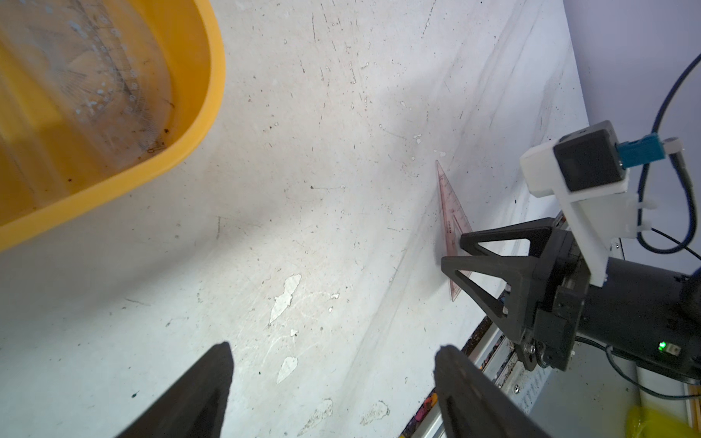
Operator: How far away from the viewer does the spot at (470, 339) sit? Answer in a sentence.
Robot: From the viewpoint of this photo, the spot at (470, 339) is 11.8 inches away.
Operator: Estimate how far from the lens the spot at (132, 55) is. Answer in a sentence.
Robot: In this image, the depth of the spot at (132, 55) is roughly 5.3 inches.
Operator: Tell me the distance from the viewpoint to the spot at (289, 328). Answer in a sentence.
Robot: From the viewpoint of this photo, the spot at (289, 328) is 7.3 inches away.
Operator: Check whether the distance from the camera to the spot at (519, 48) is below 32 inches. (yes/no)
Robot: Yes
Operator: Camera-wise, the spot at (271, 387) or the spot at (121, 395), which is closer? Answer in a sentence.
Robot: Of the spot at (271, 387) and the spot at (121, 395), the lower depth value goes to the spot at (121, 395).
